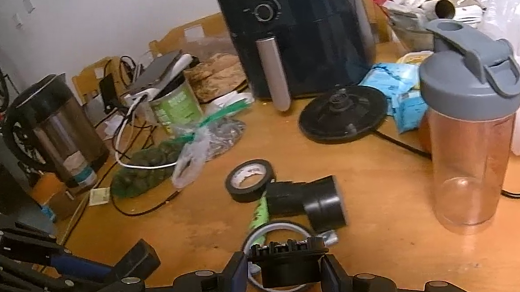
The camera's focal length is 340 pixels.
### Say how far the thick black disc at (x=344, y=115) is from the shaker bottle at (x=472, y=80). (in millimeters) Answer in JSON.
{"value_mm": 312}

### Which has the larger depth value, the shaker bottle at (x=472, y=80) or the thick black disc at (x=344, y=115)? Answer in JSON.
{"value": "thick black disc"}

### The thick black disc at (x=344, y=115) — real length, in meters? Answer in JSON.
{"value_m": 0.146}

